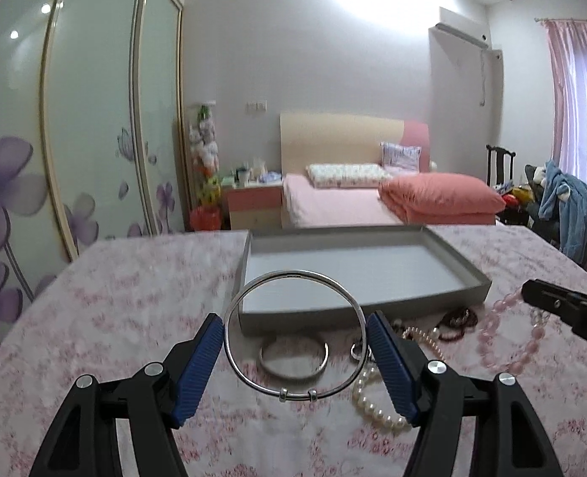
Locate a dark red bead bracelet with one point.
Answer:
(459, 320)

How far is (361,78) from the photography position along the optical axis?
2.059 meters

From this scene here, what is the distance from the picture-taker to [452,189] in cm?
125.6

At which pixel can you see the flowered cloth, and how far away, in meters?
(128, 313), 0.284 meters

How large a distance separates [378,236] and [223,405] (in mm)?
376

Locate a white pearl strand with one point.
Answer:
[381, 402]

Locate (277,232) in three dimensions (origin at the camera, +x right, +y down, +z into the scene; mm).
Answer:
(-27, -10, 440)

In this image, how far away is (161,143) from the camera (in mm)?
1643

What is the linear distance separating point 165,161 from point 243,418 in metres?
1.991

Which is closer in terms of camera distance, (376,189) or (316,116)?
(376,189)

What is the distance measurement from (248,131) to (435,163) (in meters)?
1.924

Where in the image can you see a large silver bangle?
[295, 334]

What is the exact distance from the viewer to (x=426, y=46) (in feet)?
6.300

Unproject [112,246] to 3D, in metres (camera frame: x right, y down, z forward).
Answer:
(-0.400, 0.012, 0.473)

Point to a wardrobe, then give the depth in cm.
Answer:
(86, 145), 82.4 cm

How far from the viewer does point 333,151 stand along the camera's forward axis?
225.3 cm

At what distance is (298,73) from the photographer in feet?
6.569

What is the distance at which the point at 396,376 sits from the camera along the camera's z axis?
73mm

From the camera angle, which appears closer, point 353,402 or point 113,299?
point 353,402

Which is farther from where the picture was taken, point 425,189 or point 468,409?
point 425,189

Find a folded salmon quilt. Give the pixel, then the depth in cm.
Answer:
[440,195], 123.3 cm

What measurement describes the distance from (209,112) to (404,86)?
1.879 meters

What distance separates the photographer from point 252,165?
2292 mm
